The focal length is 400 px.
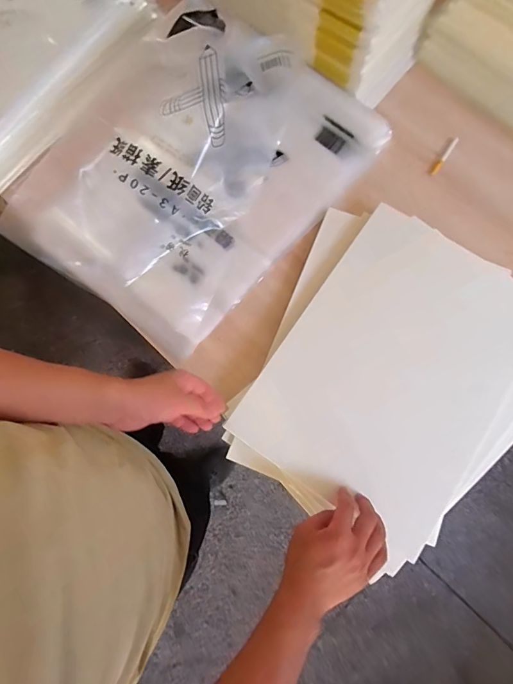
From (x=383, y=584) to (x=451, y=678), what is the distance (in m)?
0.28

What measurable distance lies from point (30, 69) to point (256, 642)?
0.81m

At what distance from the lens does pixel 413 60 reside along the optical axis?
2.314 ft

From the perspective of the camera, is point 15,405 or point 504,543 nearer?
point 15,405

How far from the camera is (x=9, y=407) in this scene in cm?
36.8

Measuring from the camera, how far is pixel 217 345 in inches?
23.59

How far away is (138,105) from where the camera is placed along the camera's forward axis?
580 mm

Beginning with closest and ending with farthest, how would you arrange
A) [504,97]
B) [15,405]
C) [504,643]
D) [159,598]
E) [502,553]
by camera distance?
1. [15,405]
2. [159,598]
3. [504,97]
4. [504,643]
5. [502,553]

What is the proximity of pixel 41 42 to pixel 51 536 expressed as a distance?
2.300 feet

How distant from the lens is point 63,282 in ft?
4.52

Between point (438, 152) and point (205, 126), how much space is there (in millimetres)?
398

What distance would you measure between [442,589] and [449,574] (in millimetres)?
51

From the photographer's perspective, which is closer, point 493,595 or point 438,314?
point 438,314

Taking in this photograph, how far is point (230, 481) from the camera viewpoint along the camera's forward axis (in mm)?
1277

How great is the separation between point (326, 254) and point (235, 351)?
20.2cm

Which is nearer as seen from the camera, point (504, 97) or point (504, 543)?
point (504, 97)

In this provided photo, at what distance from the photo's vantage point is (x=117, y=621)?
34.3cm

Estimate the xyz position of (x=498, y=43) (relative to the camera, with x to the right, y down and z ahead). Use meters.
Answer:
(0.377, -0.464, 0.619)

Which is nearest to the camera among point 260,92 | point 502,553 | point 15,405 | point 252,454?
point 15,405

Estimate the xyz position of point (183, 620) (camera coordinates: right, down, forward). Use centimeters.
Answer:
(-21.5, 81.4, 116.2)

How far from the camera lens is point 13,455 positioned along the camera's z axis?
313 mm

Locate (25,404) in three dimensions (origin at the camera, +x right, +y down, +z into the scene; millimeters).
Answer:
(-218, 59, 376)

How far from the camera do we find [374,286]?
58.2 centimetres
